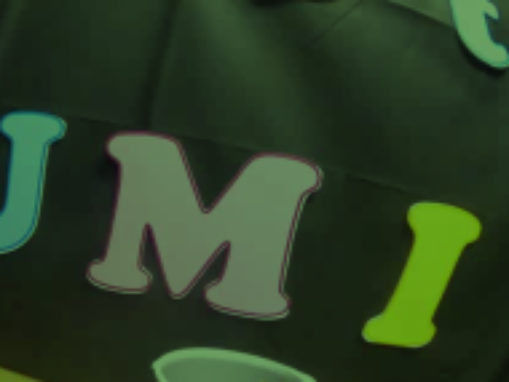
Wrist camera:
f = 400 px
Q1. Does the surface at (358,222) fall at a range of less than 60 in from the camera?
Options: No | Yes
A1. Yes

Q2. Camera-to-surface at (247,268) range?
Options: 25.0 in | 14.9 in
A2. 25.0 in

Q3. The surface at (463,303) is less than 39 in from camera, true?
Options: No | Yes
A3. Yes

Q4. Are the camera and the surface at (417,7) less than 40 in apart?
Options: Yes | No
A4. Yes

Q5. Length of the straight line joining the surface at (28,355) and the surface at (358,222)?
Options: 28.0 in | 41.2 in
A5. 28.0 in

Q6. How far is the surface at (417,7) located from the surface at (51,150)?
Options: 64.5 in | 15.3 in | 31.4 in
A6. 31.4 in

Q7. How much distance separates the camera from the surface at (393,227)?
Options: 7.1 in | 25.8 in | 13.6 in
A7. 25.8 in

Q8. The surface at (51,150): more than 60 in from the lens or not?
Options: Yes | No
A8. No

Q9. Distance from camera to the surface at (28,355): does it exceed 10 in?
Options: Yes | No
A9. Yes

